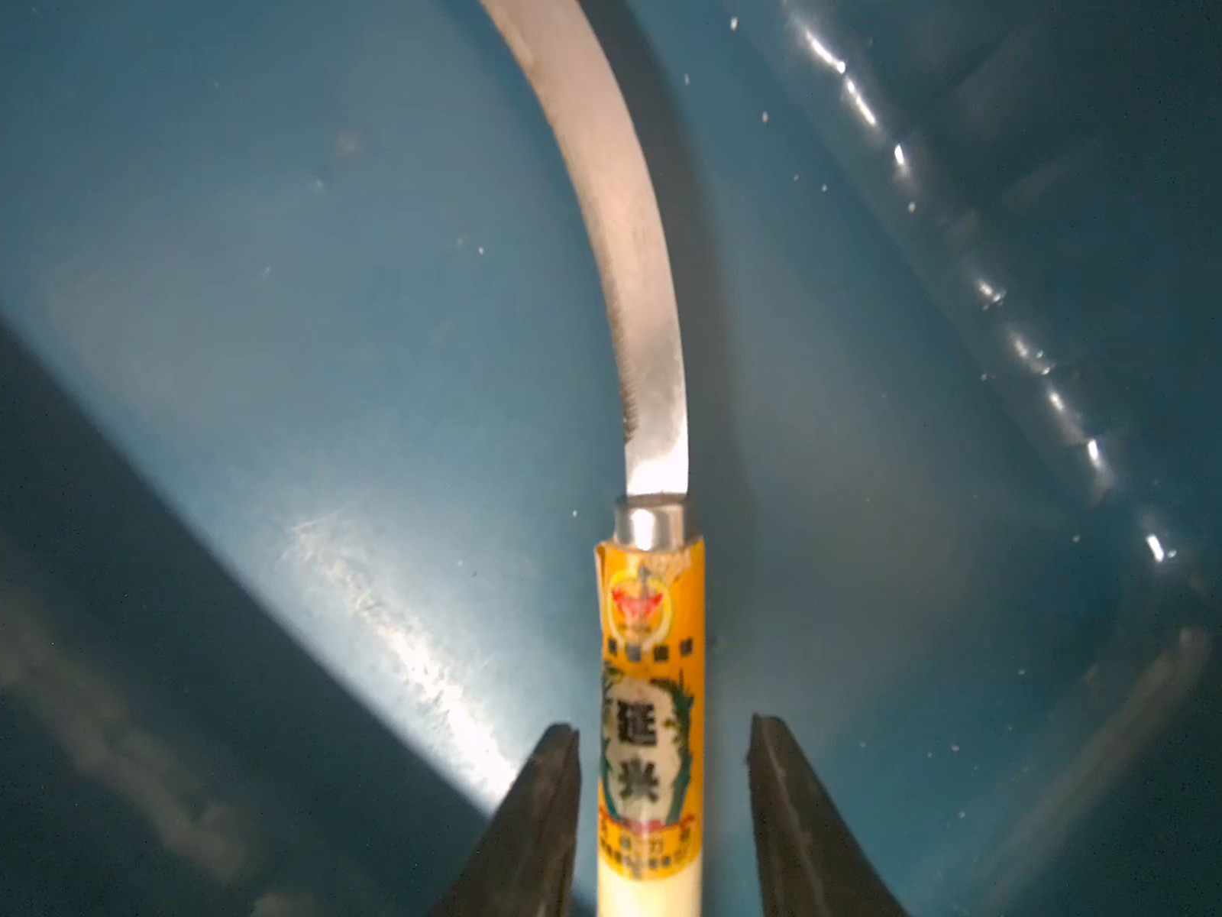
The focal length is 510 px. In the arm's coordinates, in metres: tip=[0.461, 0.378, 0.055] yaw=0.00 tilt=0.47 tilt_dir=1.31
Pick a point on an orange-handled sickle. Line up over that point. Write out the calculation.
Orange-handled sickle: pixel (653, 562)
Going straight down, the gripper lands at: (662, 729)
Offset right in the picture ≈ -0.002 m
Offset up in the picture ≈ 0.031 m
Picture right, in the arm's axes = (cos(yaw), sin(yaw)) = (cos(0.00), sin(0.00)) = (1.000, 0.000)
Picture up, in the arm's axes = (-sin(yaw), cos(yaw)) = (0.000, 1.000)
Move = offset right · picture right + offset up · picture up = -0.002 · (1.000, 0.000) + 0.031 · (0.000, 1.000) = (-0.002, 0.031) m
Goal = tip + move = (0.461, 0.378) + (-0.002, 0.031) = (0.459, 0.409) m
Length of the move = √((-0.002)² + 0.031²) = 0.031 m
Lined up before moving (within 0.02 m)? 0.031 ≥ 0.02, so no
